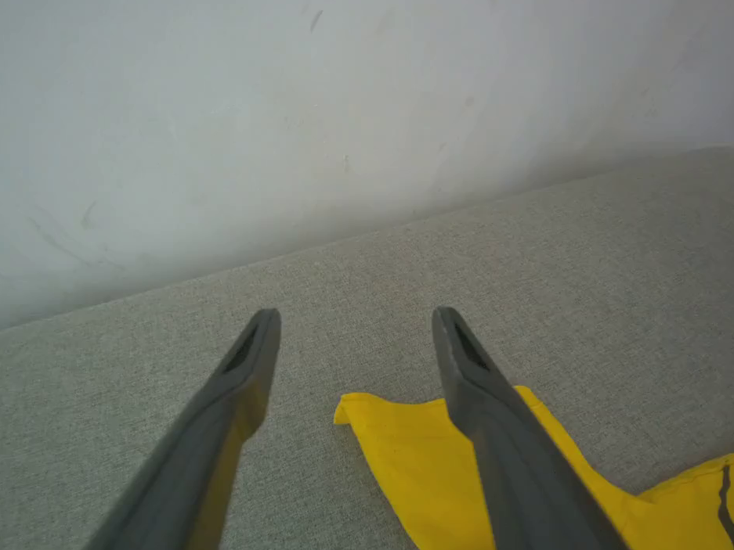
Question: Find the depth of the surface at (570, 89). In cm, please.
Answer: Around 38.8 cm.

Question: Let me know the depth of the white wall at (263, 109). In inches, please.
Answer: I'd estimate 12.0 in.

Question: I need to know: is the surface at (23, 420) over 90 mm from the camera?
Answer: Yes.

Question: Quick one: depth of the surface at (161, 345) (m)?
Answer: I'd say 0.234 m.

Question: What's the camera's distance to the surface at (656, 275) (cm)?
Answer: The depth is 28.4 cm.

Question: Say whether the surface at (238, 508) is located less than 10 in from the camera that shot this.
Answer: Yes.

